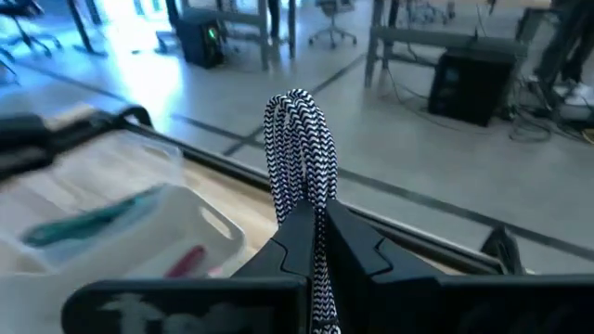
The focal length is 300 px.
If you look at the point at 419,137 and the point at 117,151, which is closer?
the point at 117,151

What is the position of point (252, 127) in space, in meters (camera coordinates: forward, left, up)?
(2.289, 0.324, 0.284)

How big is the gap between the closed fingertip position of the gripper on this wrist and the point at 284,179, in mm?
20

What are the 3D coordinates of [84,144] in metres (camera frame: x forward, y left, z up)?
(0.577, 0.405, 0.040)

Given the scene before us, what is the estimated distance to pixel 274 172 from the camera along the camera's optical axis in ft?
0.376

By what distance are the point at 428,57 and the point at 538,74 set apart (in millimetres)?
905

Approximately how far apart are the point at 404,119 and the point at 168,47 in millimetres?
3029

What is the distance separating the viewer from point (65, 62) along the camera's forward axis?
3566 millimetres

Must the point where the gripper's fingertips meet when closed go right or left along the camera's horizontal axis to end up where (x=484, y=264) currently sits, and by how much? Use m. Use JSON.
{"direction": "right", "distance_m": 0.211}

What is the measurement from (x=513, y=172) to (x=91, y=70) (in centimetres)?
401.0

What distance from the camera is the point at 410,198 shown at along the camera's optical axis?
5.262 feet

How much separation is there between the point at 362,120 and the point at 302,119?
227.5 cm

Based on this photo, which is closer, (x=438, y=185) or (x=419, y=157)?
(x=438, y=185)

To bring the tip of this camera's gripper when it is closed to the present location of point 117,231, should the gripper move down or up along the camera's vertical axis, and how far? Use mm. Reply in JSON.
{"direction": "down", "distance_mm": 55}

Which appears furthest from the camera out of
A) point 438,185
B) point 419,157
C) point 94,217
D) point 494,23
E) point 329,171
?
point 494,23

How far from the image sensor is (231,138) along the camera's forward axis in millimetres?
2175

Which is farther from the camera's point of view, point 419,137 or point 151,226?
point 419,137

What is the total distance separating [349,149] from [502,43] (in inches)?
54.91

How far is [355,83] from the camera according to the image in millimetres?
2874

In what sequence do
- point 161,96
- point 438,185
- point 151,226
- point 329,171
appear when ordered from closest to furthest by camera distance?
1. point 329,171
2. point 151,226
3. point 438,185
4. point 161,96

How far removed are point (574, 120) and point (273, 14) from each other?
2.995 metres

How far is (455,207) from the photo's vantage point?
1542 mm

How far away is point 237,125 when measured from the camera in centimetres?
231.9

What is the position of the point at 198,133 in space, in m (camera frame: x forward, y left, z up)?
(2.230, 0.719, 0.237)

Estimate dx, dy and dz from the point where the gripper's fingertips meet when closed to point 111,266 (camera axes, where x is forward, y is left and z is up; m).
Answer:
(0.213, 0.208, -0.090)

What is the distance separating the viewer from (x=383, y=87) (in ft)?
9.182

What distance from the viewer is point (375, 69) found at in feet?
10.314
